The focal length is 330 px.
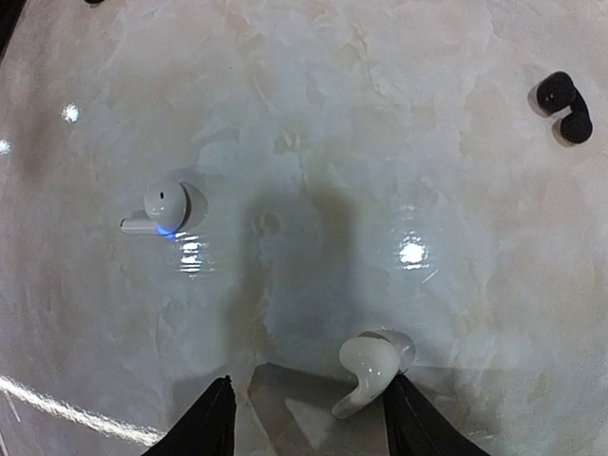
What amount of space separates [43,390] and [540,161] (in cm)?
25.5

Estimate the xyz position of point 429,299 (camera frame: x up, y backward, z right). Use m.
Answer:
(-0.023, -0.097, 0.040)

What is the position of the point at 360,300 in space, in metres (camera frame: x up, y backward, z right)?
(-0.023, -0.100, 0.017)

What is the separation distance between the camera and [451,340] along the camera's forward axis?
3.71 inches

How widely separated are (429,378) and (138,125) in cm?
14.7

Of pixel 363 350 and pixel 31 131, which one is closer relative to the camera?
pixel 363 350

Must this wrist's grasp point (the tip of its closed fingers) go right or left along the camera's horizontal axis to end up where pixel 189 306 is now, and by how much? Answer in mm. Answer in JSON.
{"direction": "left", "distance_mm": 43}

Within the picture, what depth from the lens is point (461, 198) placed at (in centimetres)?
9.7

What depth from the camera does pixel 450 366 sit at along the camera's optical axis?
0.306 feet

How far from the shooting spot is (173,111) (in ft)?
0.385

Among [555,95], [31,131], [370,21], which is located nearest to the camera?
[555,95]

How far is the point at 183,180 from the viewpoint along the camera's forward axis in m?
0.114

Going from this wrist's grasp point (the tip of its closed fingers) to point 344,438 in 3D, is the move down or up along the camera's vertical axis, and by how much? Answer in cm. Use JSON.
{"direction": "down", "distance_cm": 2.2}

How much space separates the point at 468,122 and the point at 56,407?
0.232 meters

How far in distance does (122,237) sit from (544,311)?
0.530 ft

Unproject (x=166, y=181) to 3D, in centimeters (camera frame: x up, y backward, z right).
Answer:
(1.5, -10.4, -4.8)

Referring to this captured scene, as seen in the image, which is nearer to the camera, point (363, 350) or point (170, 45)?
point (363, 350)

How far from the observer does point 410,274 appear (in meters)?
0.098

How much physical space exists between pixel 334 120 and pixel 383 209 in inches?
1.36

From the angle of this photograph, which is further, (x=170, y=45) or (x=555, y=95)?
(x=170, y=45)

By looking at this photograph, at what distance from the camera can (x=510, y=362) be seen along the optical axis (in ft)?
0.294

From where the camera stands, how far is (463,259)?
0.314 feet

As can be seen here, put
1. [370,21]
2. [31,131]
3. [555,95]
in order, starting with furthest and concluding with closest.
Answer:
[31,131] > [370,21] > [555,95]

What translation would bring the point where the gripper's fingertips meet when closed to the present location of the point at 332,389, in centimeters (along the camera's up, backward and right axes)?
(-0.2, -0.6, 0.8)

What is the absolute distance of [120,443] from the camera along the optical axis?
111 millimetres

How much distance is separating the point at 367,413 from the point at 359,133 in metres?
0.095

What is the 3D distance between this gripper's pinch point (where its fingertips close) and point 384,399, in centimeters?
2.5
